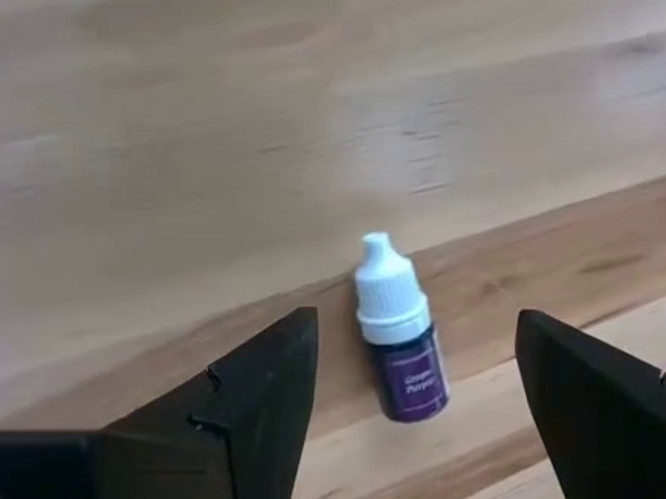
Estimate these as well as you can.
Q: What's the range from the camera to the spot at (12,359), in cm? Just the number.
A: 11.5
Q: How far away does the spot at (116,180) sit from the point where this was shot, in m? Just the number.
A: 0.112
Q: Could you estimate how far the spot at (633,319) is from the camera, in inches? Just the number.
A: 6.6
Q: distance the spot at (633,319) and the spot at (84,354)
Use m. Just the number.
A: 0.172
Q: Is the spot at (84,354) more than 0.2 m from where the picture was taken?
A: no
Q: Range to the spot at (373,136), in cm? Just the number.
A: 12.6
